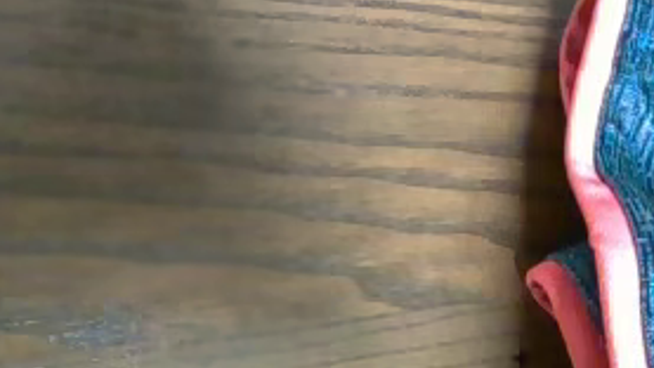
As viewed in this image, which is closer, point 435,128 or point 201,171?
point 201,171

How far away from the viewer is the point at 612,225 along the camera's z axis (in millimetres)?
192

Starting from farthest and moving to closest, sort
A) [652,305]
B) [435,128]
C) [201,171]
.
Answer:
[435,128]
[201,171]
[652,305]

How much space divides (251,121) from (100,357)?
7.4 cm

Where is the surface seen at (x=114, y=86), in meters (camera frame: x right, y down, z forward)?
(-0.055, -0.025, 0.202)

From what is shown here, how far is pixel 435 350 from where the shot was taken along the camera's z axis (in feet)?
0.70

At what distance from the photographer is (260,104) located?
0.21m

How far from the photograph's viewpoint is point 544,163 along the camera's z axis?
0.24m

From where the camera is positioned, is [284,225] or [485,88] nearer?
[284,225]

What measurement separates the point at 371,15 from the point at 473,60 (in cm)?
3.5

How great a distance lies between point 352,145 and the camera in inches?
8.65

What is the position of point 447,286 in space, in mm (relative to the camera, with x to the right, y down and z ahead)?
(35, 30, 219)

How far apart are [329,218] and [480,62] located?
0.235 feet

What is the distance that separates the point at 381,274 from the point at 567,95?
0.08m

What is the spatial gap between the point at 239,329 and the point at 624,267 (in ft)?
0.32

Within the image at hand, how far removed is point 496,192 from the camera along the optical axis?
232 millimetres

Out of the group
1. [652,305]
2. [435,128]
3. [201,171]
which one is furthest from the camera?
[435,128]

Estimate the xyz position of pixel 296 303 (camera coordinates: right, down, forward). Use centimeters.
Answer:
(-0.8, 3.2, 20.3)

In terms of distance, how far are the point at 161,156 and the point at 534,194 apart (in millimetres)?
112

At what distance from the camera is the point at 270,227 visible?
0.676 feet

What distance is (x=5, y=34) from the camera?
196mm

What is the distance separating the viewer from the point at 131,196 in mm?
196
